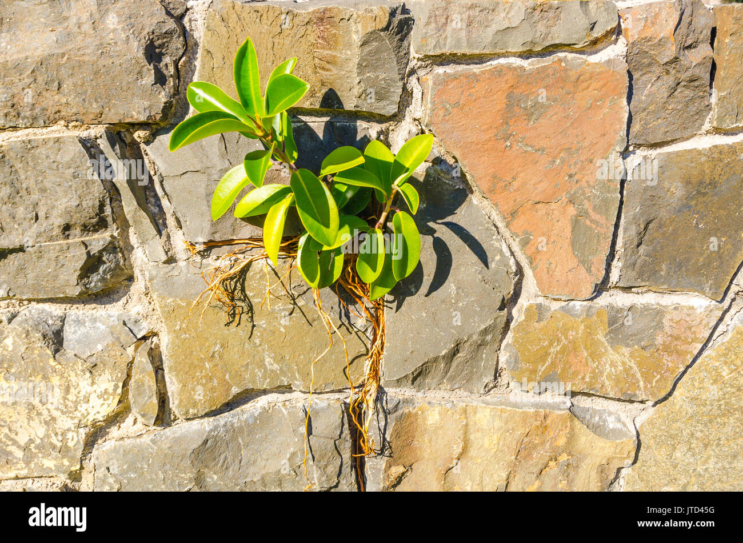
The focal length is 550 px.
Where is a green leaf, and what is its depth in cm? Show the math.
Position in the image: (204, 128)
Opposite edges: (170, 136), (247, 124)
Size in pixels = sqrt((247 - 170)^2 + (136 - 124)^2) = 78 px
True size ≈ 7.5 cm
Depth = focal length * true size / size in pixels = 550 * 7.5 / 78 = 52.9 cm
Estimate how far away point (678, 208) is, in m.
0.634
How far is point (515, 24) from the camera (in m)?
0.613
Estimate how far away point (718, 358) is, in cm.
65.8
